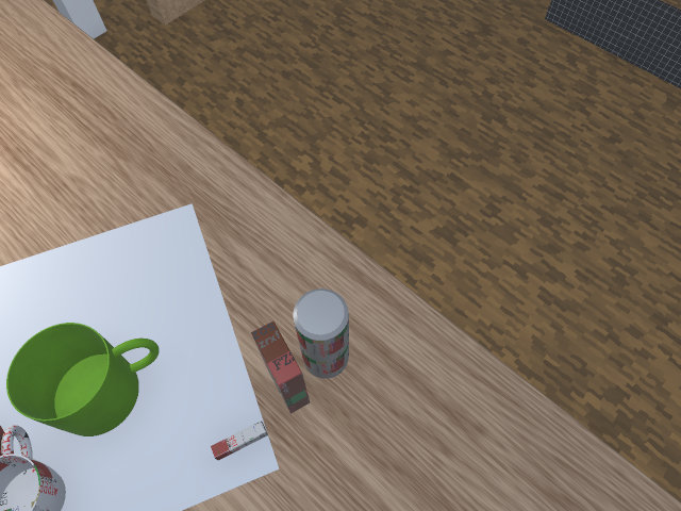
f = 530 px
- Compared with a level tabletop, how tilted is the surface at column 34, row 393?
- Roughly 88°.
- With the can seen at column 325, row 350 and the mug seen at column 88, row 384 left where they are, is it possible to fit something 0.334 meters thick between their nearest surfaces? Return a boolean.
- False
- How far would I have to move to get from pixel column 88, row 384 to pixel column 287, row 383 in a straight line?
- Roughly 0.259 meters.
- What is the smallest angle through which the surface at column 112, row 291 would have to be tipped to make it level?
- Roughly 0°.
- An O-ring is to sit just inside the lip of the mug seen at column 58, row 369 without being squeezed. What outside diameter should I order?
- Roughly 0.095 meters.
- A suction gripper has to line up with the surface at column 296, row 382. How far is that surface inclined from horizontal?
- Roughly 89°.
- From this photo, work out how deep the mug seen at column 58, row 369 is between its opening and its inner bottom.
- Roughly 0.088 meters.
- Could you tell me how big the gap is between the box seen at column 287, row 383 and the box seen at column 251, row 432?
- Roughly 0.031 meters.
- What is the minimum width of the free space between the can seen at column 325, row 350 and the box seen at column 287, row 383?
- Roughly 0.014 meters.
